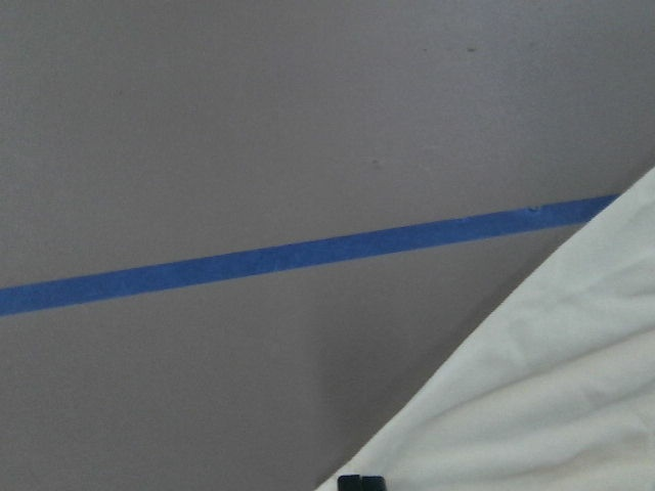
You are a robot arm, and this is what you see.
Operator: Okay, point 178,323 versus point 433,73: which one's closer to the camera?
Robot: Point 178,323 is the nearer one.
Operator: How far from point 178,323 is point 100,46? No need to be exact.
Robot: About 12 cm.
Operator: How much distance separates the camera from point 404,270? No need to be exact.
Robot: About 19 cm from the camera.
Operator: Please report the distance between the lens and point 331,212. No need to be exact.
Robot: Point 331,212 sits about 19 cm away.
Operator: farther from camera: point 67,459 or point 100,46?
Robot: Point 100,46 is the farther one.
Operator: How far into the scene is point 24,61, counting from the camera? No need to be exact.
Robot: Its depth is about 19 cm.
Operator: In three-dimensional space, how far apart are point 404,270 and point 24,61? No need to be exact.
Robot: My estimate is 18 cm.
